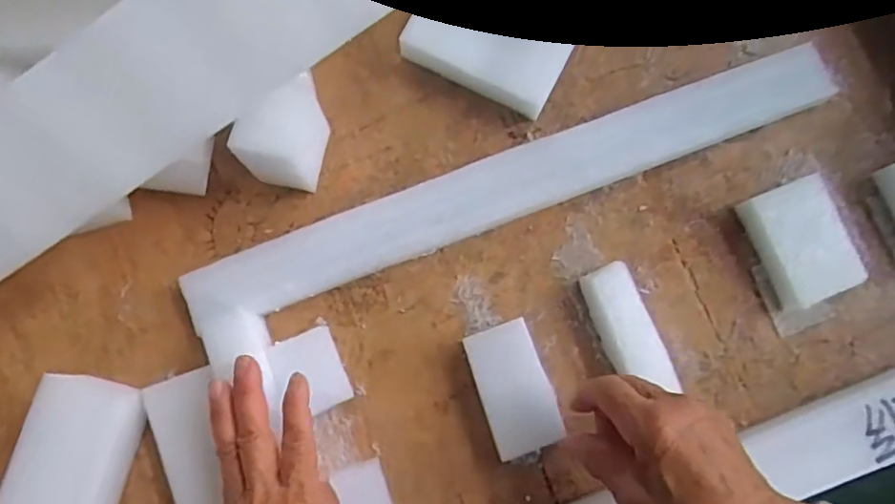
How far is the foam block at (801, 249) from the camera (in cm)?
44.1
